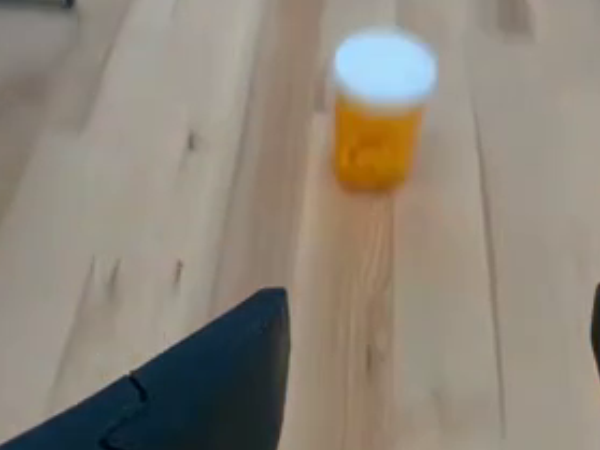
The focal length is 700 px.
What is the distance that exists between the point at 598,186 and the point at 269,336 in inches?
11.87

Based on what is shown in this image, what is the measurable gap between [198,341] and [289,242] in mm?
236

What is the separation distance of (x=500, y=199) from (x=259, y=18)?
18.2 centimetres

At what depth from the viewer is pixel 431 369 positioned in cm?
28.7

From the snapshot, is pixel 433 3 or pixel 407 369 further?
pixel 433 3

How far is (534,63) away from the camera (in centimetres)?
40.2

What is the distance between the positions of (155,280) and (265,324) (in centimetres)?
22.6

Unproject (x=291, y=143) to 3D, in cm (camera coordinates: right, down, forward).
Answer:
(-0.4, -4.2, 35.8)

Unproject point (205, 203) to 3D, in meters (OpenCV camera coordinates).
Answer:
(-0.043, -0.010, 0.334)

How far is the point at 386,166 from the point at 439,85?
8.8 cm

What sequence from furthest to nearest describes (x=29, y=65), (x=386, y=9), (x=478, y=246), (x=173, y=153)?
(x=386, y=9) > (x=29, y=65) > (x=173, y=153) > (x=478, y=246)

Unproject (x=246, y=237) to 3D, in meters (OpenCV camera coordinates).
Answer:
(-0.024, 0.006, 0.323)

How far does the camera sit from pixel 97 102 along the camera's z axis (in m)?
0.370

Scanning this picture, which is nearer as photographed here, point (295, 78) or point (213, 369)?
point (213, 369)

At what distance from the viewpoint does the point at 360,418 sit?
275 millimetres

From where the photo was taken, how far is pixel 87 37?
39.9cm

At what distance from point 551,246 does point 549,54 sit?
0.144 metres

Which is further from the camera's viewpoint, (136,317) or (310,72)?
(310,72)

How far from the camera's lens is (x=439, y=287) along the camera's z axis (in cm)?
31.0

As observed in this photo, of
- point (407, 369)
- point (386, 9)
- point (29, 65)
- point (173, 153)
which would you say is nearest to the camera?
point (407, 369)

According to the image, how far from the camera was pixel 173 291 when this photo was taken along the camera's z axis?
12.05 inches

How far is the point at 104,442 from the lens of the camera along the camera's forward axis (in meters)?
0.064

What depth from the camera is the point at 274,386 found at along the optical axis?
9.5 cm
